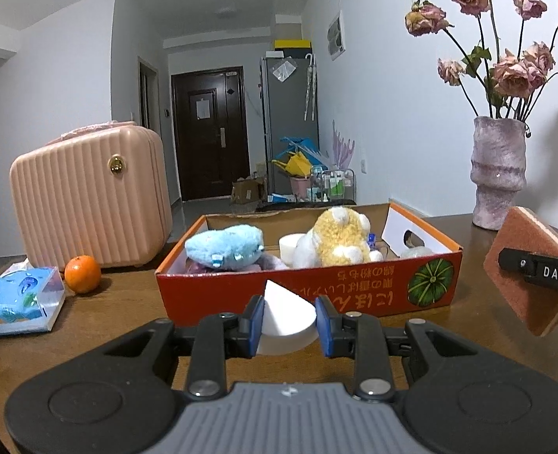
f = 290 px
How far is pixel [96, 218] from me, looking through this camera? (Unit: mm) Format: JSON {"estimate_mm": 414}
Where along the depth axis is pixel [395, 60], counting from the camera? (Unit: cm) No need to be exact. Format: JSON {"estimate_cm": 121}
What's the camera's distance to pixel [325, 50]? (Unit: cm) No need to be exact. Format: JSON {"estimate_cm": 228}
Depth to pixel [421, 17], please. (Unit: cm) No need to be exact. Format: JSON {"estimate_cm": 30}
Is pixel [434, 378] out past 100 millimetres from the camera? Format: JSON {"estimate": false}
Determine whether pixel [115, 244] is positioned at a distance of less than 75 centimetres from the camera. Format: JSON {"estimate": true}
